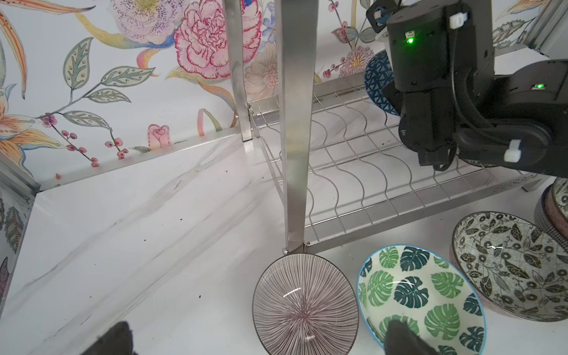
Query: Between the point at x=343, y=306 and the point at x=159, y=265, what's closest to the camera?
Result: The point at x=343, y=306 is nearer the lens.
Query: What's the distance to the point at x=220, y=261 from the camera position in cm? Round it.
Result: The depth is 37 cm.
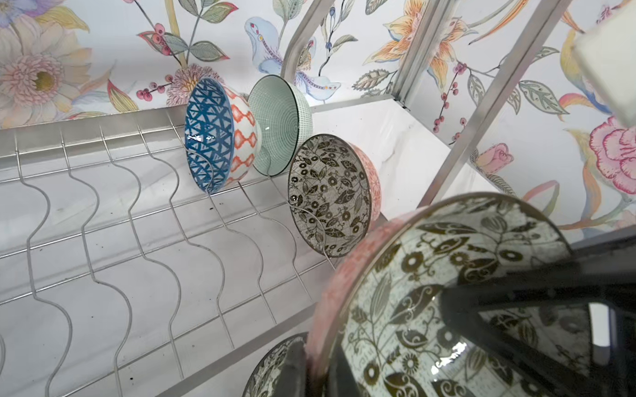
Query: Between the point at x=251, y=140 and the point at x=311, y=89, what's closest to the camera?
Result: The point at x=251, y=140 is nearer the lens.
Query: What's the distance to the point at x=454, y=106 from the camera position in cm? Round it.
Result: The depth is 65 cm.
